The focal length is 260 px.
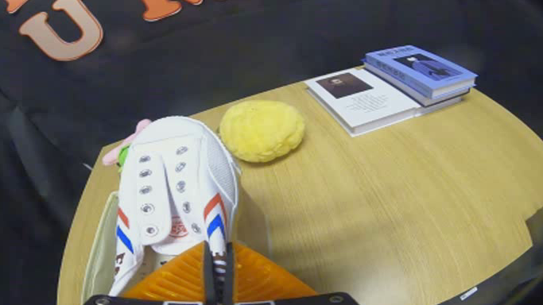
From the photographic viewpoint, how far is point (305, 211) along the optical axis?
0.394m

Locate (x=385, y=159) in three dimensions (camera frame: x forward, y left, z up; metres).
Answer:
(0.435, -0.205, -0.013)

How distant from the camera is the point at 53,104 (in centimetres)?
68.1

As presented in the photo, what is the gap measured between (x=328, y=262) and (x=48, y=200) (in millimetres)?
1070

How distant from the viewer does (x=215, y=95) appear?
0.811m

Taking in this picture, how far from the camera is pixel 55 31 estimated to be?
50.6 cm

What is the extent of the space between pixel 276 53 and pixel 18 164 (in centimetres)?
106.7

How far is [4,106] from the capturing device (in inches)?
23.04

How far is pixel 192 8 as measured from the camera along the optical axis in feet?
1.949

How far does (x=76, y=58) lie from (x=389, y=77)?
0.895 m

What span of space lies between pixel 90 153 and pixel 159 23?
665 millimetres

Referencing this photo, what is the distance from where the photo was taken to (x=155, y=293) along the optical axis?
0.257 feet

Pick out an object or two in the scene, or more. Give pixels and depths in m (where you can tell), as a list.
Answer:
- wooden table (404,200): 0.363 m
- white canvas shoe (178,183)
- white book (360,101): 0.539 m
- yellow fluffy ball (261,131): 0.452 m

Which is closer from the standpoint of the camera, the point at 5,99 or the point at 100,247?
the point at 100,247

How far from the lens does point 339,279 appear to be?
29.4cm

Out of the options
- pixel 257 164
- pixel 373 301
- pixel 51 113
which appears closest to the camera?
pixel 373 301

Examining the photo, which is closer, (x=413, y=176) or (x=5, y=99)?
(x=413, y=176)

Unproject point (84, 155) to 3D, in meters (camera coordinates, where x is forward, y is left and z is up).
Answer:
(0.871, 0.759, -0.012)
